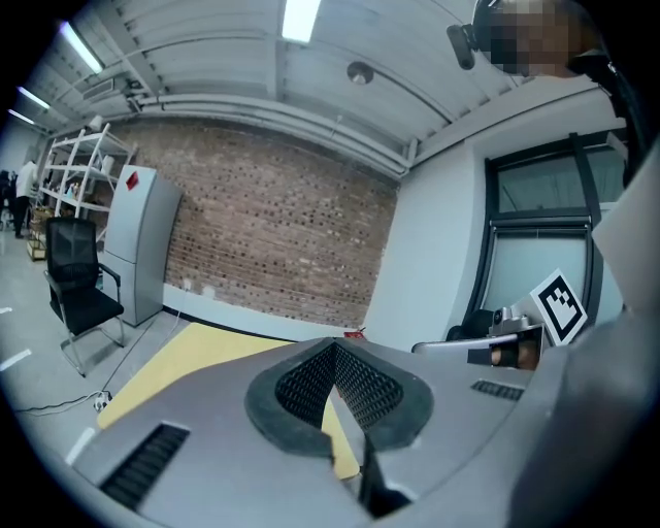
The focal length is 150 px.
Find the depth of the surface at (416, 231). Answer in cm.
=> 154.0
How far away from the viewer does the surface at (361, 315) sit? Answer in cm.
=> 201.7
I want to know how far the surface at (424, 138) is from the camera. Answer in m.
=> 1.391
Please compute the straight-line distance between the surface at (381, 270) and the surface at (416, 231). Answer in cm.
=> 68.1
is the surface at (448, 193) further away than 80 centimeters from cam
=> Yes.
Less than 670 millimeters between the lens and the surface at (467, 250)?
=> No.
